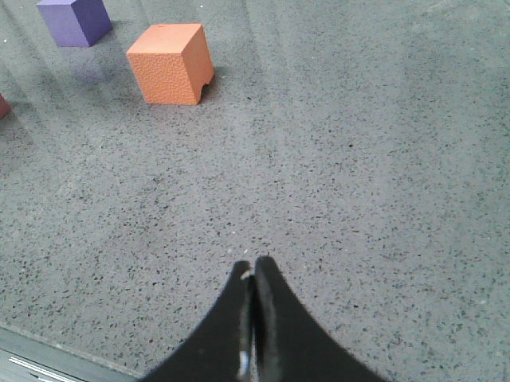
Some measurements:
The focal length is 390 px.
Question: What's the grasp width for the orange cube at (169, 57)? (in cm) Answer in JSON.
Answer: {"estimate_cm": 8.5}

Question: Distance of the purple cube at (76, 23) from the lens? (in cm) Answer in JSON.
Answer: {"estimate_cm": 53.4}

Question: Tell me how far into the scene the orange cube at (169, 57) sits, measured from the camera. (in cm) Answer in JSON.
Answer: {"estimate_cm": 36.4}

